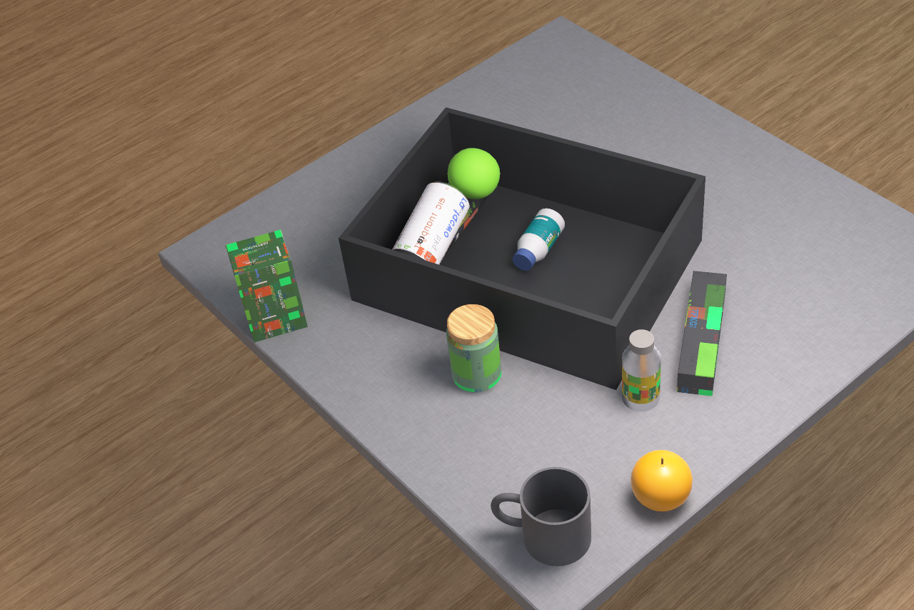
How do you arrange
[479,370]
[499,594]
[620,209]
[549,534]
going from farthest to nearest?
[499,594], [620,209], [479,370], [549,534]

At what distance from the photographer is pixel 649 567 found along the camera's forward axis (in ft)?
7.325

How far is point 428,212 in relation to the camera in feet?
5.890

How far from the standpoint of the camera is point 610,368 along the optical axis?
5.530 feet

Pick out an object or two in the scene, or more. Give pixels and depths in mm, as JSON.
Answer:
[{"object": "box", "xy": [702, 333], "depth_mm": 1712}, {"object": "mug", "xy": [554, 506], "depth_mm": 1583}]

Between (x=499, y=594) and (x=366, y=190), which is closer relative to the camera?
(x=366, y=190)

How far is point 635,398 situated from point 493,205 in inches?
17.16

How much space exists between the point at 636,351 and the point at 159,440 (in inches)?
47.44

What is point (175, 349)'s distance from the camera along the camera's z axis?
8.775 ft

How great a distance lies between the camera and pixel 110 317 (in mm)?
2754

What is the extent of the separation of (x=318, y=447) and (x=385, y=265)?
2.585 ft

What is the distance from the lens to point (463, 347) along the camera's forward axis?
166.5 cm

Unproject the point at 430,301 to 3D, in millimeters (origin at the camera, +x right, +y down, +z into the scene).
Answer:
(-36, -4, 1775)

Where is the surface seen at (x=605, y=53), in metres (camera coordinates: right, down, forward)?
(0.245, -0.414, 2.205)

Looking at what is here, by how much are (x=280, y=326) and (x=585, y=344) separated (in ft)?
1.401

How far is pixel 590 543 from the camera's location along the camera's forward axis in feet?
5.094

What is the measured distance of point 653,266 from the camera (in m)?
1.693

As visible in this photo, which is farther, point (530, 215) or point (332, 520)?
point (332, 520)
